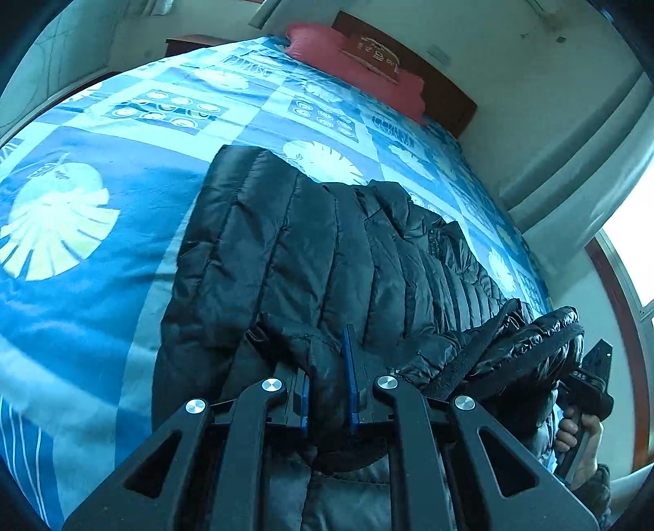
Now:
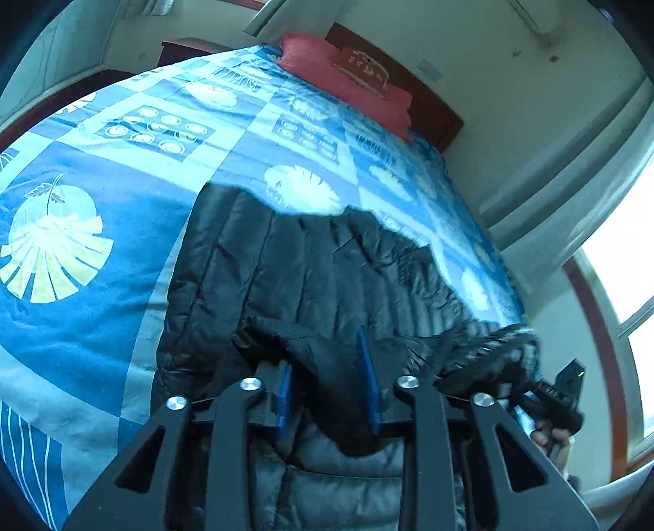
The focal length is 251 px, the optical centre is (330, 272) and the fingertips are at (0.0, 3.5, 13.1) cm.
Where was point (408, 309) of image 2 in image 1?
[445, 282]
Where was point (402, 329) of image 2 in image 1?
[441, 302]
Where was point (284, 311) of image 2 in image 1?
[312, 276]
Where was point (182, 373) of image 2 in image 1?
[190, 346]
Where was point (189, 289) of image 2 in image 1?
[203, 248]
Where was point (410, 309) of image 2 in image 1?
[446, 282]
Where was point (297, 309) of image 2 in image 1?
[329, 273]
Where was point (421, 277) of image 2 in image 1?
[451, 253]
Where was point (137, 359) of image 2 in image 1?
[140, 337]
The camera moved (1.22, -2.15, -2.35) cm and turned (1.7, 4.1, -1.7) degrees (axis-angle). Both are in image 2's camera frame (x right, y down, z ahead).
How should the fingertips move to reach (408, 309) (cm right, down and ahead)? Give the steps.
Same point in image 1: (445, 282)
Lens distortion: small
Without the rotation = (445, 282) rotated by (-1.7, -4.1, 1.7) degrees = (424, 292)
Disparity in y = 292 - 309 = -17 px
Pixels from centre = 292 - 272 = 20 px
Depth = (focal length * move down - pixels from centre * move ahead) / disparity = (251 * (-2.15) - 20 * (-2.35)) / (-17) = (-539.65 - (-47)) / (-17) = -492.65 / (-17) = 29.0 cm
Right of the camera ≈ 9.4 cm
Down from the camera ≈ 4.5 cm
From the fingertips = (right, down, depth) - fingertips = (9.4, 4.5, 29.0) - (0.0, 3.5, 13.1) = (9.4, 1.0, 15.9) cm
Would closing now pinch that exact spot? no
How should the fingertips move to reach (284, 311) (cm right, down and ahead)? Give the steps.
Same point in image 1: (312, 276)
Lens distortion: small
Without the rotation = (312, 276) rotated by (-1.7, -4.1, 1.7) degrees = (294, 283)
Disparity in y = 283 - 311 = -28 px
Pixels from centre = 283 - 272 = 11 px
Depth = (focal length * move down - pixels from centre * move ahead) / disparity = (251 * (-2.15) - 11 * (-2.35)) / (-28) = (-539.65 - (-25.85)) / (-28) = -513.8 / (-28) = 18.3 cm
Right of the camera = (x - centre x) * depth / focal length = (284 - 330) * 18.3 / 251 = -3.4 cm
Down from the camera = (y - centre y) * depth / focal length = (311 - 272) * 18.3 / 251 = 2.8 cm
From the fingertips = (right, down, depth) - fingertips = (-3.4, 2.8, 18.3) - (0.0, 3.5, 13.1) = (-3.4, -0.7, 5.2) cm
Would closing now pinch that exact spot? no
